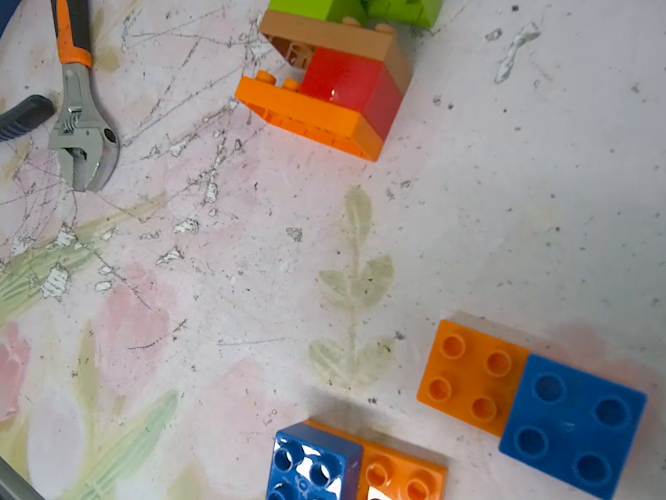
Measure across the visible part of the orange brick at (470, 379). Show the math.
Physical size: about 3.1 cm
Edge pixels: (457, 418), (487, 335)
Size in the image = sqrt((487 - 457)^2 + (418 - 335)^2) = 88 px
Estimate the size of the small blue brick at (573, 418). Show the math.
Physical size: about 3.1 cm
Edge pixels: (553, 475), (590, 374)
Size in the image = sqrt((590 - 553)^2 + (475 - 374)^2) = 108 px
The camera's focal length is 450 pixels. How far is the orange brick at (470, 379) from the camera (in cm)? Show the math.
Distance from the camera = focal length * physical size / size in the image = 450 * 3.1 / 88 = 15.9 cm
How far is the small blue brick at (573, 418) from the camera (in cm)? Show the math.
Distance from the camera = focal length * physical size / size in the image = 450 * 3.1 / 108 = 12.9 cm
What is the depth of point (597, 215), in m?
0.162
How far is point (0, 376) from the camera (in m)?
0.330
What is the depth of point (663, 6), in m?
0.157
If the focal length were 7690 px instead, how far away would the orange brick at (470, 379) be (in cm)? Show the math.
Distance from the camera = focal length * physical size / size in the image = 7690 * 3.1 / 88 = 270.9 cm
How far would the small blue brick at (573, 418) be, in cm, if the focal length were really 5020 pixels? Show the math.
Distance from the camera = focal length * physical size / size in the image = 5020 * 3.1 / 108 = 144.1 cm
